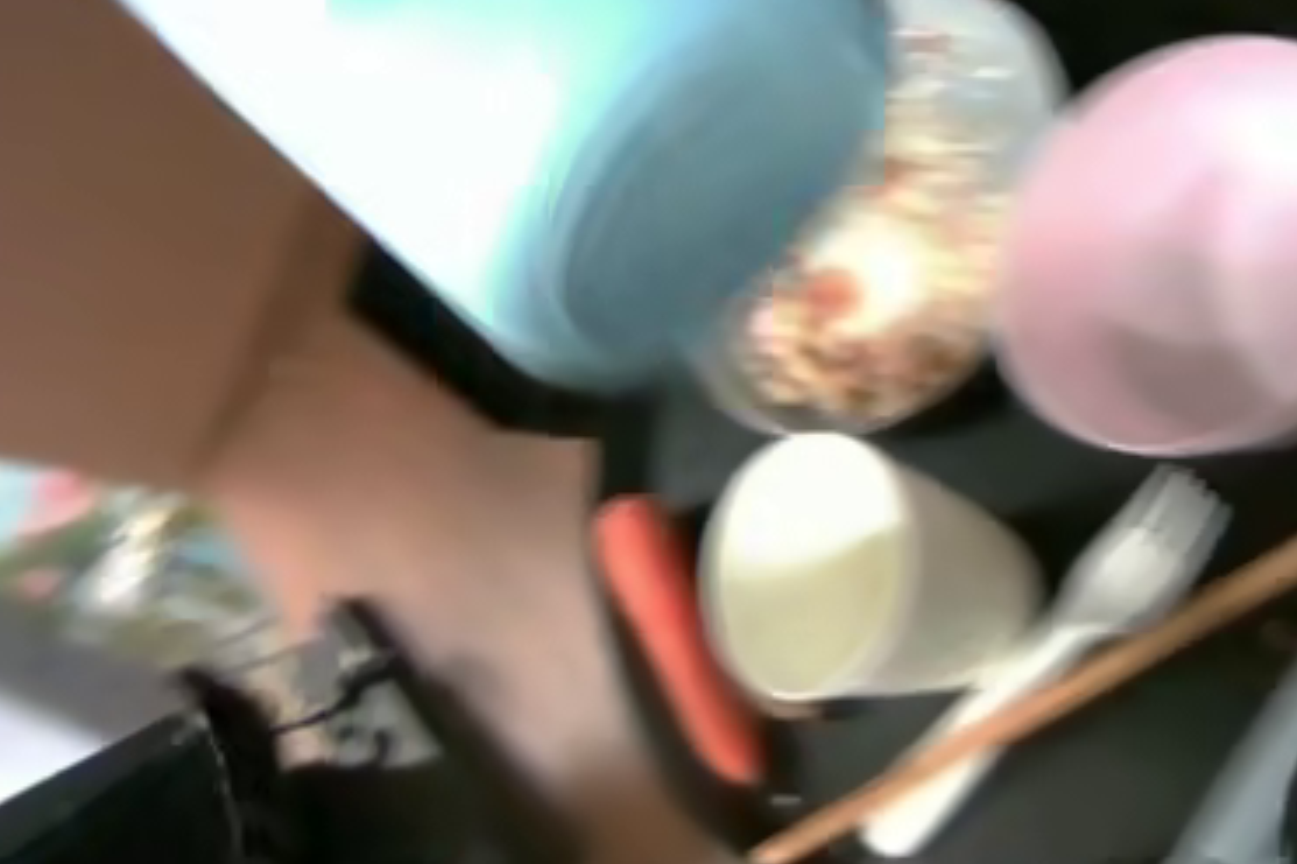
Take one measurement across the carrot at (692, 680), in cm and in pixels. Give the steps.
Actual size ≈ 12.7 cm
Opposite edges: (615, 499), (738, 785)
Size in pixels = √((738 - 615)² + (785 - 499)²) = 311 px
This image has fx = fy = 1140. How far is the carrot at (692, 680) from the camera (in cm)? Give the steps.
Depth = focal length × actual size / size in pixels = 1140 × 12.7 / 311 = 46.6 cm
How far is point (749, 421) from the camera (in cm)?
46.4
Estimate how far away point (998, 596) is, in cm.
34.5
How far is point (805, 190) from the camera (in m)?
0.14
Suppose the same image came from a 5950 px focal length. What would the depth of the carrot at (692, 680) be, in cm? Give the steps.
Depth = focal length × actual size / size in pixels = 5950 × 12.7 / 311 = 243.0 cm
